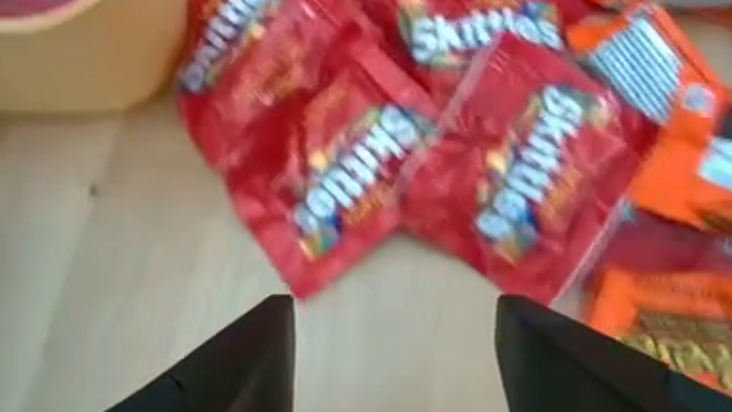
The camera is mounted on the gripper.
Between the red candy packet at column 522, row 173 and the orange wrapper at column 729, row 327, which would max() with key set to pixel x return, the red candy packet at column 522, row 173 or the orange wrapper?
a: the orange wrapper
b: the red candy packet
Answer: a: the orange wrapper
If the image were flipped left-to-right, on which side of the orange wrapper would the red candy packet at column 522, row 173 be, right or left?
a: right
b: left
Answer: a: right
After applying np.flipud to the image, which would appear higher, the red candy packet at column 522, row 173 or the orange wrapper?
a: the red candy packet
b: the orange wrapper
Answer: b: the orange wrapper
